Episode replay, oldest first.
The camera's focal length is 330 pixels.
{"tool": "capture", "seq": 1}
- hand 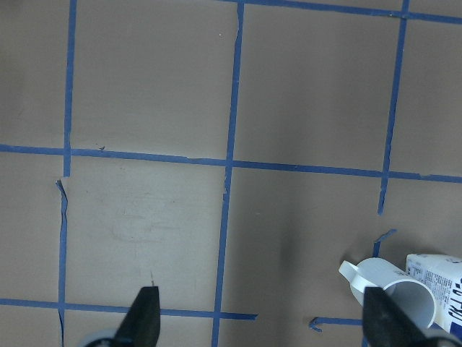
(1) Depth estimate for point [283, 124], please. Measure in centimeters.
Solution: 50.2 cm
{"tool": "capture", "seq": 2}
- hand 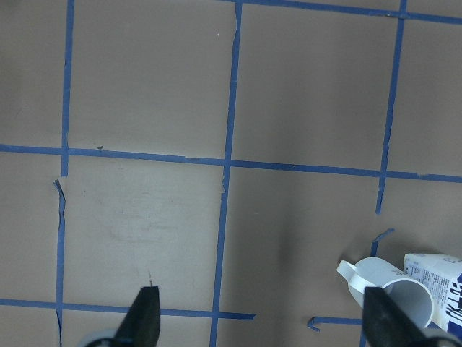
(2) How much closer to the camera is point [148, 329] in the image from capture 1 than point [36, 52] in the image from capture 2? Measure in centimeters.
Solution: 35.1 cm
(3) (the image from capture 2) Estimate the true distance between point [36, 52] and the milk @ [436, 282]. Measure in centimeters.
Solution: 64.6 cm
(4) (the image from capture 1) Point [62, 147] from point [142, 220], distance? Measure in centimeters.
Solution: 15.8 cm
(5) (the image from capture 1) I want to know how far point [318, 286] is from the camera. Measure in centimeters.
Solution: 52.7 cm
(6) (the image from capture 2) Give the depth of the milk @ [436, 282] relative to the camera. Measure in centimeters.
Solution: 45.5 cm
